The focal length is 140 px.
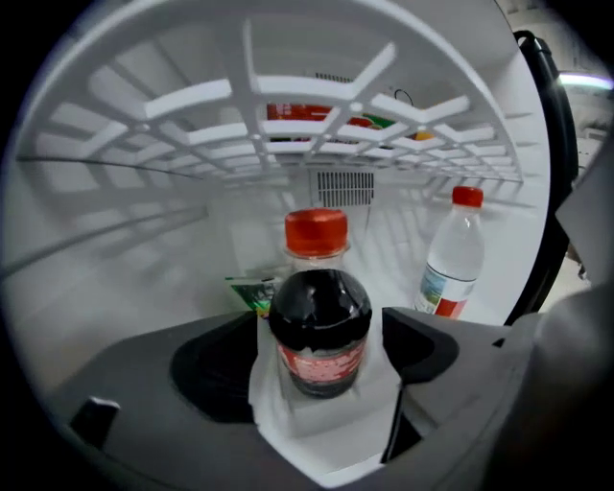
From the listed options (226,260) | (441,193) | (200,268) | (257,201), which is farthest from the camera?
(441,193)

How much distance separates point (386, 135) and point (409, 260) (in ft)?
0.876

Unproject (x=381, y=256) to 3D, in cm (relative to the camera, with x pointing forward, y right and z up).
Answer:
(24.7, 11.5, -2.8)

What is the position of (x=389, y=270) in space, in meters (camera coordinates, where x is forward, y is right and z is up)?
(0.260, 0.138, -0.058)

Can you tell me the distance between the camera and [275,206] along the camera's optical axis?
6.83 inches

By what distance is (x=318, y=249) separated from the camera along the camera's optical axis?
0.089 m

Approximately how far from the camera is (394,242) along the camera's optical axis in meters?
0.248

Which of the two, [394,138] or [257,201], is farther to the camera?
[257,201]

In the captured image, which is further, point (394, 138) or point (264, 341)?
point (264, 341)

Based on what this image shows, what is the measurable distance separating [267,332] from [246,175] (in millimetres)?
194

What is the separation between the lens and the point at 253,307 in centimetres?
14.0

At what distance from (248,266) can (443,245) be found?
0.230m

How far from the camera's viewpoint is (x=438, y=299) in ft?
0.418

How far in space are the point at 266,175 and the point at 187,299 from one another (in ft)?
0.495

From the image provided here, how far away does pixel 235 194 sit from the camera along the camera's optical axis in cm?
15.3

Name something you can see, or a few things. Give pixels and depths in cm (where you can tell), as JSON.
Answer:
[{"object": "dark cola bottle", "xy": [319, 326], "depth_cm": 8.3}, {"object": "clear bottle", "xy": [451, 261]}, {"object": "green packet", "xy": [252, 293], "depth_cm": 13.8}]

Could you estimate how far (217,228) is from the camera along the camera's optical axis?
128 millimetres

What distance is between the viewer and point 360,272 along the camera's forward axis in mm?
241
